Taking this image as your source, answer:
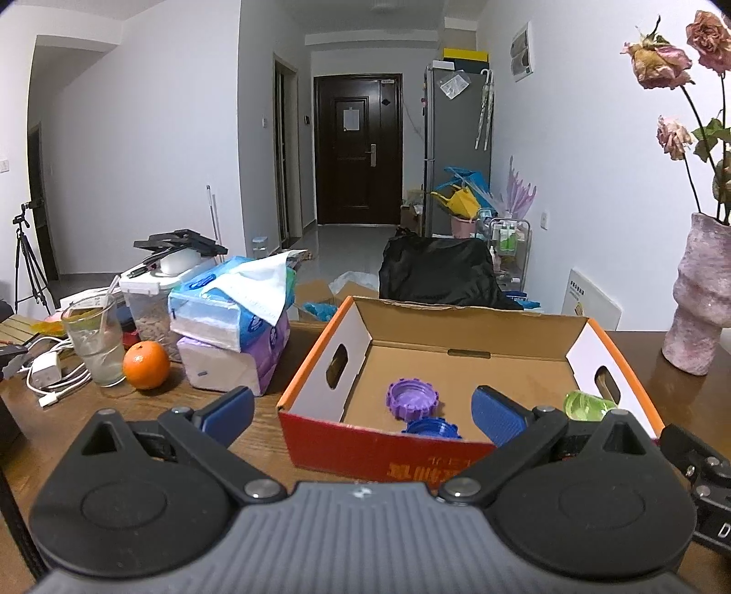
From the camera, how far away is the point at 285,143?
11.593 ft

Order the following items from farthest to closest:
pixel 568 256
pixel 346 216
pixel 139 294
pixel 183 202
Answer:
pixel 346 216
pixel 183 202
pixel 568 256
pixel 139 294

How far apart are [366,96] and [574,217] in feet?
12.028

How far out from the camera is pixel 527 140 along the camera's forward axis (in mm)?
1739

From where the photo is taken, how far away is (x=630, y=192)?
0.830m

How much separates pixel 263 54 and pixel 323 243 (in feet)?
7.053

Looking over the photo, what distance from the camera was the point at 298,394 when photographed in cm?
27.6

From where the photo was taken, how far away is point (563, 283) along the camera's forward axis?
1386 millimetres

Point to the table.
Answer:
(256, 434)

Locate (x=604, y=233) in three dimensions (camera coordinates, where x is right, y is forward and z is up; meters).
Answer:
(0.898, 1.030, 0.268)

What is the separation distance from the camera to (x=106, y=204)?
2.489m

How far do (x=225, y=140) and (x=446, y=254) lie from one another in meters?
1.945

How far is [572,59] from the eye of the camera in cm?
100.4

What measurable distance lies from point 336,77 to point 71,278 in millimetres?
4173

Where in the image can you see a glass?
(94, 347)

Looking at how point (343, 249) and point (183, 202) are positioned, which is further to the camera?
point (343, 249)

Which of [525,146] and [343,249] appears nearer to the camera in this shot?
[525,146]

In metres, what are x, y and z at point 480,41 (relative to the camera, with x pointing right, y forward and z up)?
(1.115, 2.402, 2.518)

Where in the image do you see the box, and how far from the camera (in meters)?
[389,450], 0.238 meters

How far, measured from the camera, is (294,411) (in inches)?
10.34
